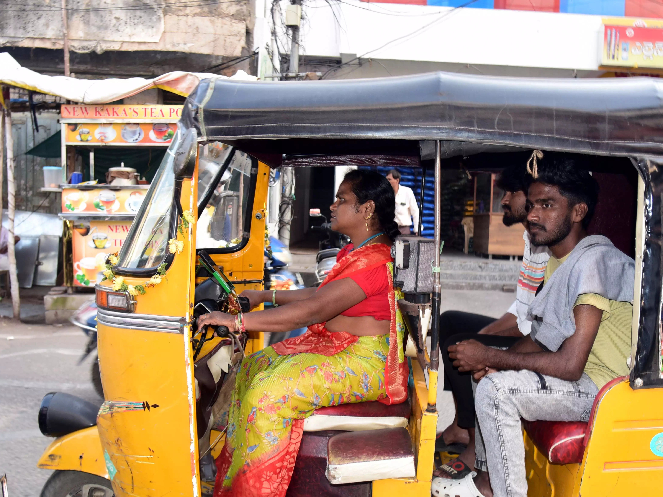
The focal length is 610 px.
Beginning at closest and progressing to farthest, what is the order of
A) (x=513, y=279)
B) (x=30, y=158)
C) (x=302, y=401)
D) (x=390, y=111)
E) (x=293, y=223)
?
(x=390, y=111) < (x=302, y=401) < (x=513, y=279) < (x=30, y=158) < (x=293, y=223)

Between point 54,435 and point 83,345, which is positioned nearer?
point 54,435

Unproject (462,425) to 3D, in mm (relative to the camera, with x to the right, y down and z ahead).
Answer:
(722, 974, 3322)

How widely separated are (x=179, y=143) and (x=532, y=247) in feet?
7.03

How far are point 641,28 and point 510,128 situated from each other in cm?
1188

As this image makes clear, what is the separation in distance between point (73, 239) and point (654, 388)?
8.13 m

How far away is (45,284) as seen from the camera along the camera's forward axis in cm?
1047

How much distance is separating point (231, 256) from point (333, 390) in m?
1.35

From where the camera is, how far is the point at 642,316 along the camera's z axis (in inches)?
84.5

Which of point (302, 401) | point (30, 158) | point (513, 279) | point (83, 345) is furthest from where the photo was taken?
point (30, 158)

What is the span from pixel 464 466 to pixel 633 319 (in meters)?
1.39

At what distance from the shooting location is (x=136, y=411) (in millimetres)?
2462

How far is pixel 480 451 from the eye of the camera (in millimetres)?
3063

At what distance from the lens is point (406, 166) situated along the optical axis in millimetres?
3588

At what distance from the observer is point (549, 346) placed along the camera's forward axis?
106 inches

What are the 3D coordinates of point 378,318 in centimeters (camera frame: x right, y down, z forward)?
(22, 33, 288)

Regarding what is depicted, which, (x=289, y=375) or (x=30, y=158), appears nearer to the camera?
(x=289, y=375)

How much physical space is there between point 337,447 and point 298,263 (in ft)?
29.9

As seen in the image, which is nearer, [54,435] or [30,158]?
[54,435]

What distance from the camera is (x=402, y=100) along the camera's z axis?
86.6 inches

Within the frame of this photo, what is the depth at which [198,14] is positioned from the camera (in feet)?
37.5

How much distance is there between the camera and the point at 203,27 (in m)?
11.4

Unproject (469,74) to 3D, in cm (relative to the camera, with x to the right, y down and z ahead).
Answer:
(50, -63, 218)
